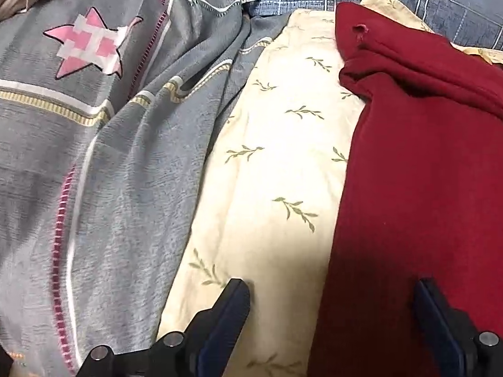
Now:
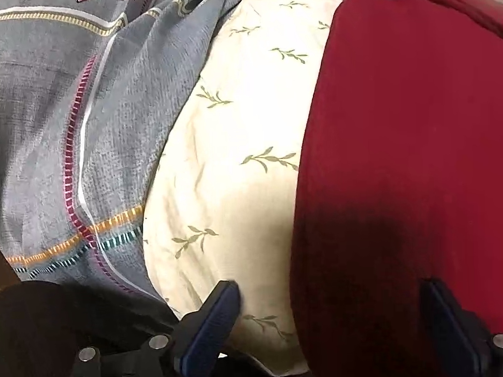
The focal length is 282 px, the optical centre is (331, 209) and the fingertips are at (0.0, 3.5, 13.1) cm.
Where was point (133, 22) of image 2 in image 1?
[117, 114]
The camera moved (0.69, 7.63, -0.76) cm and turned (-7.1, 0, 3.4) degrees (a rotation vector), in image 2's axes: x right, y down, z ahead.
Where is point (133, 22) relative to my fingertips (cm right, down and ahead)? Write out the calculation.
Match in image 1: (117, 114)
Lens distortion: too large to triangulate
Estimated depth: about 14.4 cm
Right of the camera: about -15.9 cm
Down from the camera: about -15.0 cm
From the fingertips = (right, down, depth) - fingertips = (-15.9, -15.0, 14.4) - (0.0, 3.5, 13.1) = (-15.9, -18.5, 1.3) cm
Between the fingers? no
